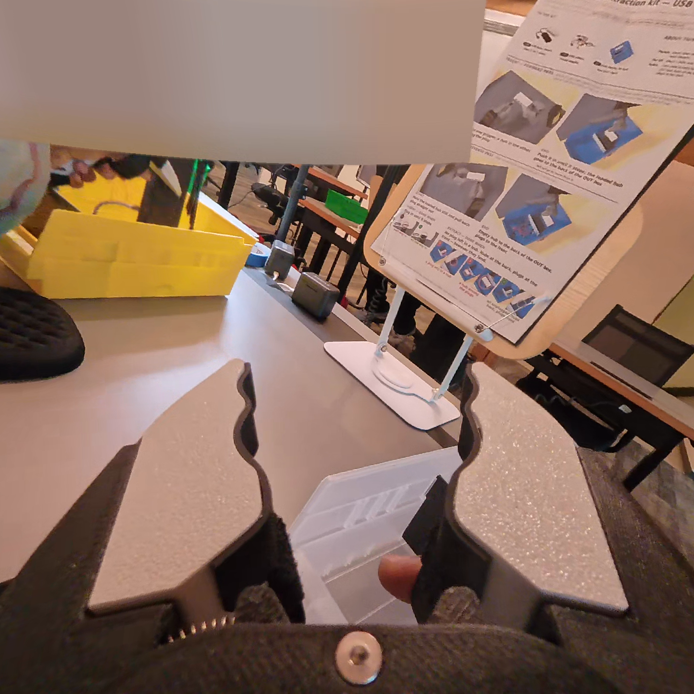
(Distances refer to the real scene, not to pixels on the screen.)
How far is point x=102, y=508 to point x=576, y=143?
Answer:
62.6 centimeters.
Point x=279, y=576 and point x=671, y=560: which of them is farther from the lens?
Answer:
Point x=279, y=576.
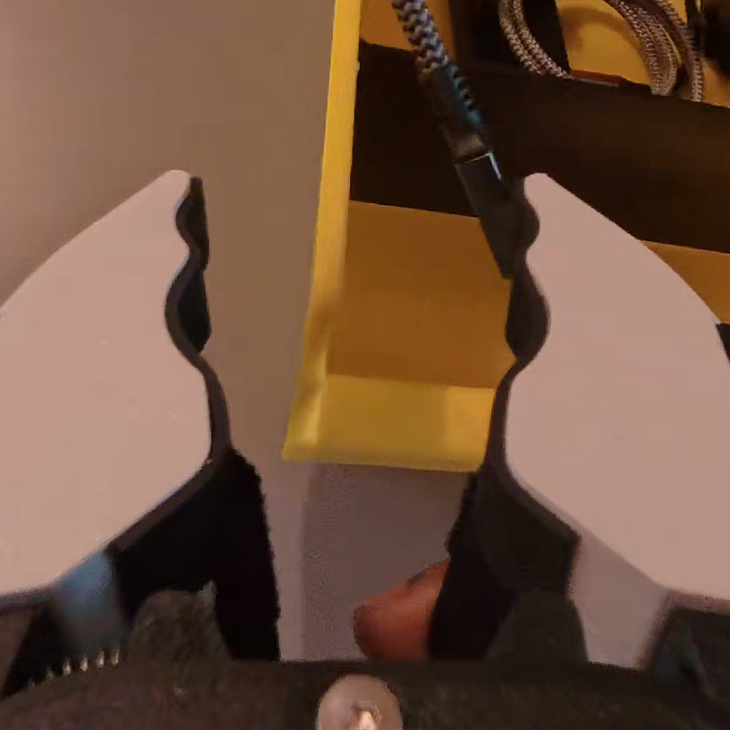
How far is point x=684, y=526 to point x=470, y=639?
Answer:
13.0 centimeters.
Point x=249, y=138 and point x=104, y=454: which of them is farther from the lens?
Answer:
Point x=249, y=138.
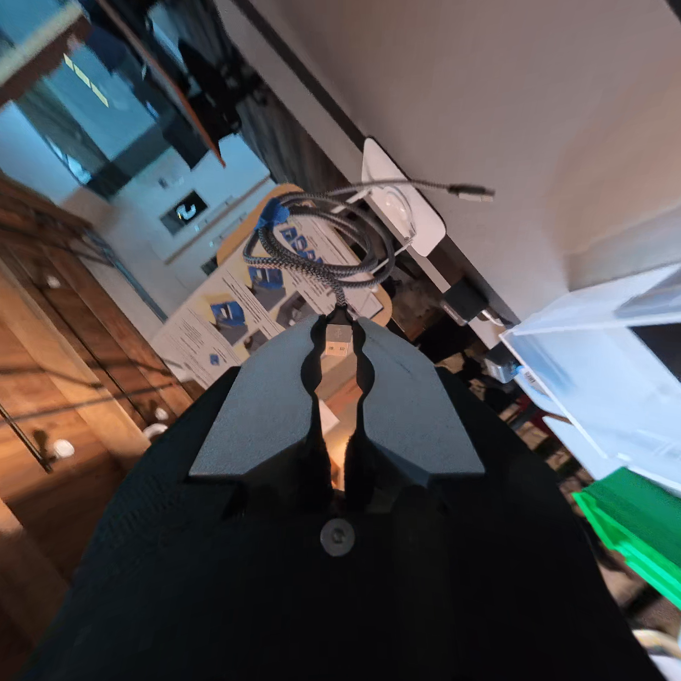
How far is point x=30, y=307 to point x=276, y=62?
Answer:
385.5 centimeters.
Point x=29, y=321 and point x=569, y=469: which of them is farther from the lens?
Answer:
Point x=29, y=321.
